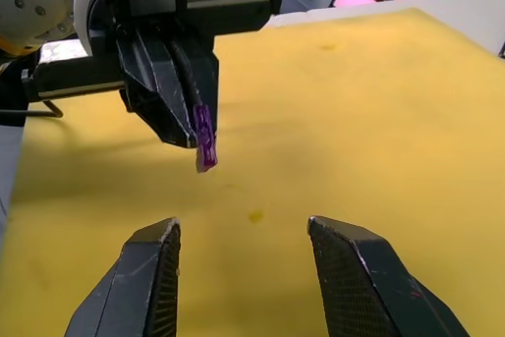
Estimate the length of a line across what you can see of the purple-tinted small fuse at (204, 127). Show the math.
Real span: about 2.0 cm
Opposite edges: (203, 104), (207, 170)
Span in the image = sqrt((207 - 203)^2 + (170 - 104)^2) = 66 px
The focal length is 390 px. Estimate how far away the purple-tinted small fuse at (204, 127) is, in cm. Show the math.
Distance from the camera = focal length * real span / span in the image = 390 * 2.0 / 66 = 11.8 cm
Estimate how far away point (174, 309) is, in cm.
8.4
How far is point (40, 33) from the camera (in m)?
0.246
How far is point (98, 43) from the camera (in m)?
0.167
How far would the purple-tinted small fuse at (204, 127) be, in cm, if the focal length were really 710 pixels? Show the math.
Distance from the camera = focal length * real span / span in the image = 710 * 2.0 / 66 = 21.5 cm
